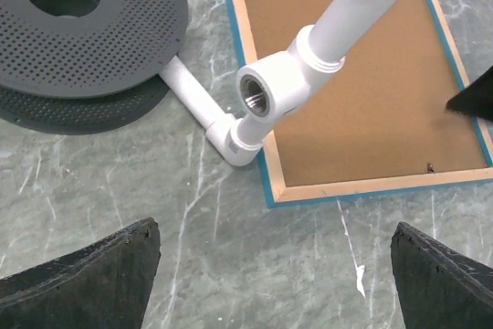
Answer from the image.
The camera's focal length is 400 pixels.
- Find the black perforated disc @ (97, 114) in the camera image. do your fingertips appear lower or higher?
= lower
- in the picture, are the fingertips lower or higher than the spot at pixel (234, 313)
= higher
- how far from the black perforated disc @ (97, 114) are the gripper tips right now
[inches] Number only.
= 10.7
